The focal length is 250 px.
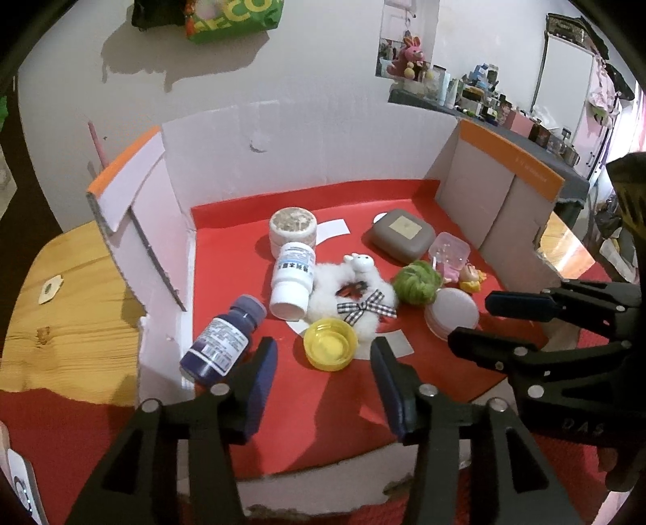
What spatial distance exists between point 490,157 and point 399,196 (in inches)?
4.21

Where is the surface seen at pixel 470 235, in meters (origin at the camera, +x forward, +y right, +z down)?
(0.220, 0.152, -0.046)

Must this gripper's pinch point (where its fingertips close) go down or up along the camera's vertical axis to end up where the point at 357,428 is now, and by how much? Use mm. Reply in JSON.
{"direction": "down", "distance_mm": 43}

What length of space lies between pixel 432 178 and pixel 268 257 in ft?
0.628

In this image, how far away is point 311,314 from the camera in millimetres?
149

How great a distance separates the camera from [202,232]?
20.3 cm

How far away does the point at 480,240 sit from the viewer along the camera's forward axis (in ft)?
0.687

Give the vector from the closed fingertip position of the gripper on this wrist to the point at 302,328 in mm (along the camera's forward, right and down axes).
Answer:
(22, -13, -4)

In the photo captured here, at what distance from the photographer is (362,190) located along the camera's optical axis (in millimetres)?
229

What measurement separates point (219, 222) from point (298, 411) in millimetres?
169

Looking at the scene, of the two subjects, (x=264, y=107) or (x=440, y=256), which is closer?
(x=264, y=107)

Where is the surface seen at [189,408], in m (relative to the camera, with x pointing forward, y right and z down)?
(0.066, -0.045, 0.043)

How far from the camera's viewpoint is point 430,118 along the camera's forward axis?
182 millimetres

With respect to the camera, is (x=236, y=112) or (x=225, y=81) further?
(x=225, y=81)

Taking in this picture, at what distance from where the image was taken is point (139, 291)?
0.329ft

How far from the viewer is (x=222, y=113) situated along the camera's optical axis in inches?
5.55

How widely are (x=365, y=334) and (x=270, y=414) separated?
7.2 centimetres

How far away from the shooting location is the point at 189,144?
147mm

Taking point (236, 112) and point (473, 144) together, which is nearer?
point (236, 112)

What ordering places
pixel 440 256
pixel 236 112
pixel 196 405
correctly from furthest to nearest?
pixel 440 256
pixel 236 112
pixel 196 405

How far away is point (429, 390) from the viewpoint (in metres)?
0.073

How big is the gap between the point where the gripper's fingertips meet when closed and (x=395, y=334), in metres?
0.052

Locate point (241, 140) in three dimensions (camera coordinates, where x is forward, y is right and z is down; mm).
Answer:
(163, -64, -108)

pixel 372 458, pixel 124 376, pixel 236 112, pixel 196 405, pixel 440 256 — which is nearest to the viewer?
pixel 196 405

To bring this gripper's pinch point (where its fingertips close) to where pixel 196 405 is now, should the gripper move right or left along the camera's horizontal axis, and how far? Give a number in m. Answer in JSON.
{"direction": "left", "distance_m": 0.042}

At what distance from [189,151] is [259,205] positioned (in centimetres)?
8.0
